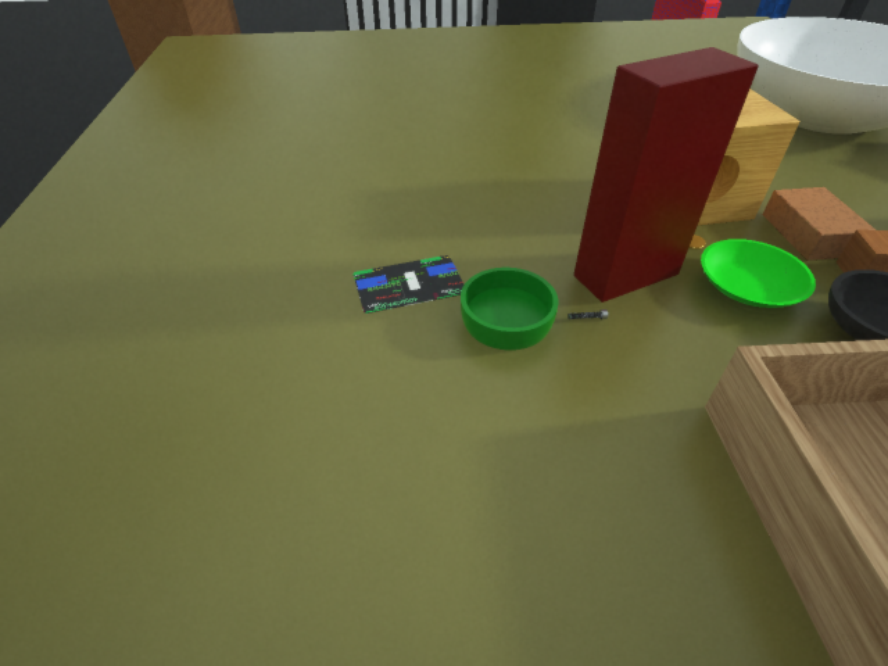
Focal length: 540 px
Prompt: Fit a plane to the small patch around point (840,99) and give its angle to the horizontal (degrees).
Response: 70

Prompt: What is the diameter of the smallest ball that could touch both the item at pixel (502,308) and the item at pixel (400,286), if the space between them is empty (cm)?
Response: 0.9

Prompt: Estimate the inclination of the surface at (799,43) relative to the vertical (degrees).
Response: 30

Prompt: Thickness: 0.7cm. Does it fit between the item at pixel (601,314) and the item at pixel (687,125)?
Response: yes

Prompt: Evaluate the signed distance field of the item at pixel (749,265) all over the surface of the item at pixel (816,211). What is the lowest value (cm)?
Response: 3.1

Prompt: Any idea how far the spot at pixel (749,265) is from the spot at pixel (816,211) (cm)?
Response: 8.6

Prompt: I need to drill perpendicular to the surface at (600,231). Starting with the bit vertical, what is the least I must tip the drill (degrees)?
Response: 90

